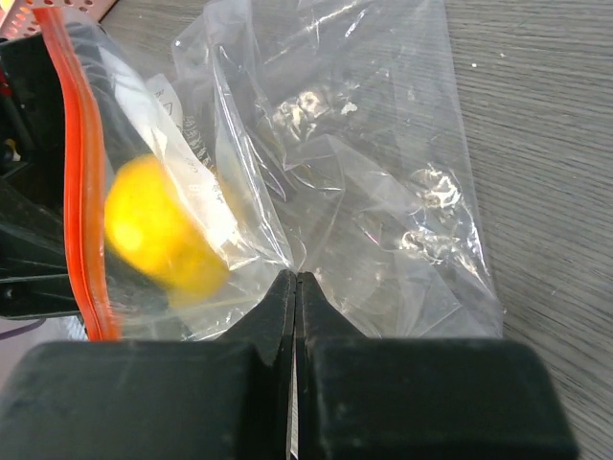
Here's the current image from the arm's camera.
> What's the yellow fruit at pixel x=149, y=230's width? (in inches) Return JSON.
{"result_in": 1.3}
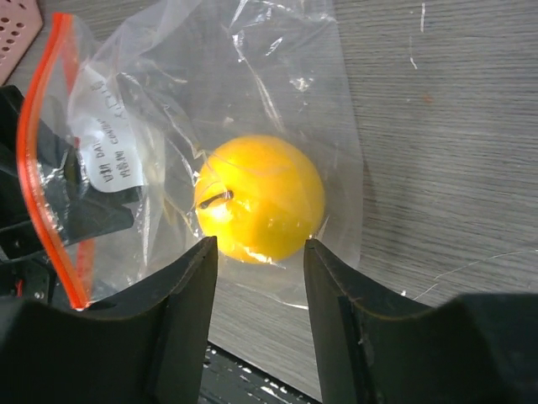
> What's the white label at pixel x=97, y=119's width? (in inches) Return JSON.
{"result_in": 1.3}
